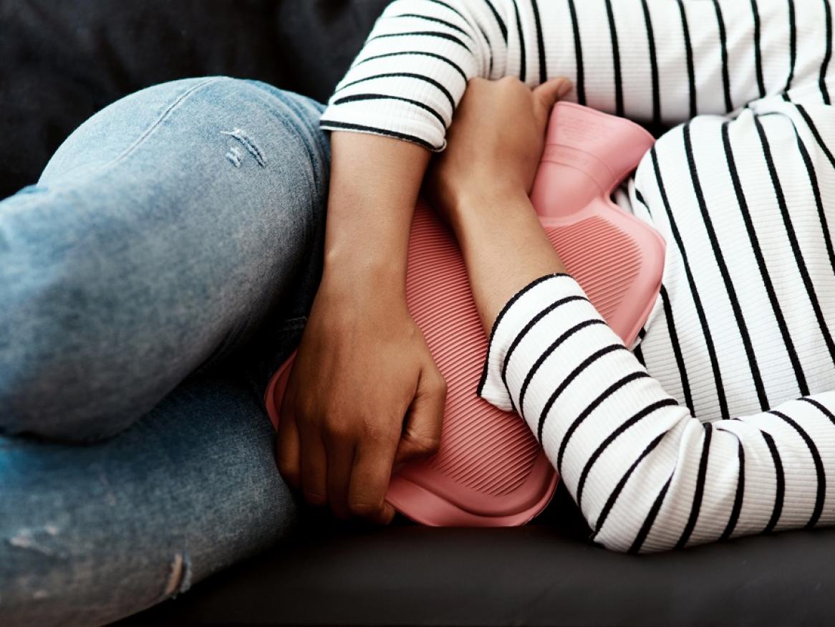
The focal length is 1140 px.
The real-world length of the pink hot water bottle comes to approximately 295 mm.
